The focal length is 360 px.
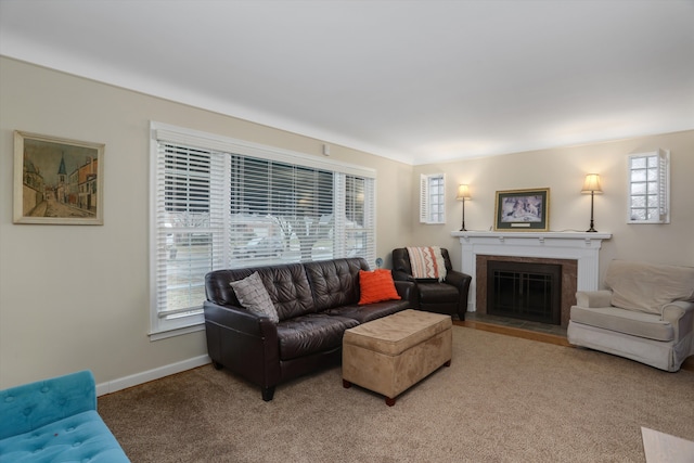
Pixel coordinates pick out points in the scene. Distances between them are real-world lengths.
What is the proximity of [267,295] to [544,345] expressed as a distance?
3094 millimetres

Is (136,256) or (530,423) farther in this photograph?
(136,256)

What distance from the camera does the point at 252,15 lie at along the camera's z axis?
210cm

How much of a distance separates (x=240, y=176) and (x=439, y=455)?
117 inches

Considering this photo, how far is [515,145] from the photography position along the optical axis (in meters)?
5.09

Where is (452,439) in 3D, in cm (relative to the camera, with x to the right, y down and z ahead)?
(65, 128, 221)

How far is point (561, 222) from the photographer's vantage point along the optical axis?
4.76 metres

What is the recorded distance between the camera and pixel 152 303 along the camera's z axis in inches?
120

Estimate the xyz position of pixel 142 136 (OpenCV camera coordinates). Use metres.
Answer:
(-1.70, -0.79, 2.98)

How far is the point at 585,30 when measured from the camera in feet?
7.27

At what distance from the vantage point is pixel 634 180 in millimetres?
4188

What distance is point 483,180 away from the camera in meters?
5.44

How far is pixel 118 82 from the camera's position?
283 cm

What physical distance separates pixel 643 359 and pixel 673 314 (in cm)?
49

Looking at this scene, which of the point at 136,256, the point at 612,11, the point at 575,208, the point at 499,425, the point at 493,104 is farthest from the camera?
the point at 575,208

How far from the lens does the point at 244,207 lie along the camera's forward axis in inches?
147

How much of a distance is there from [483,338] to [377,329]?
187cm

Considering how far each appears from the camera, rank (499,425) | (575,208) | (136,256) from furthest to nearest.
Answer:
1. (575,208)
2. (136,256)
3. (499,425)

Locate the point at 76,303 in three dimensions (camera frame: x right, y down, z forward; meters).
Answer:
(-2.01, 0.53, 2.66)

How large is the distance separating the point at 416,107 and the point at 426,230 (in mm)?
2744

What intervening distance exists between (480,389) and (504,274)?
270 cm

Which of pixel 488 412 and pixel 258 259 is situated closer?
pixel 488 412

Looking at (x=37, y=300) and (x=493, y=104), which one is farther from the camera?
(x=493, y=104)
